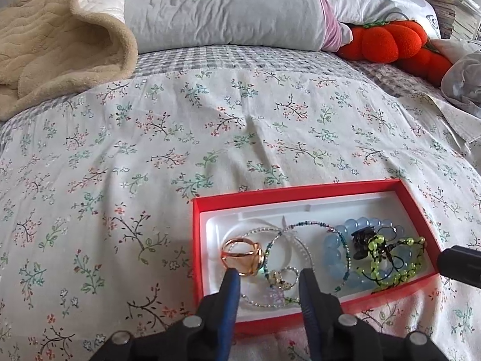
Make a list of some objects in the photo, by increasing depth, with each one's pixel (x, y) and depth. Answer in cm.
1. rose gold ring: [248, 263]; 15.3 cm
2. red box: [200, 205]; 16.9 cm
3. red plush toy: [403, 42]; 51.4 cm

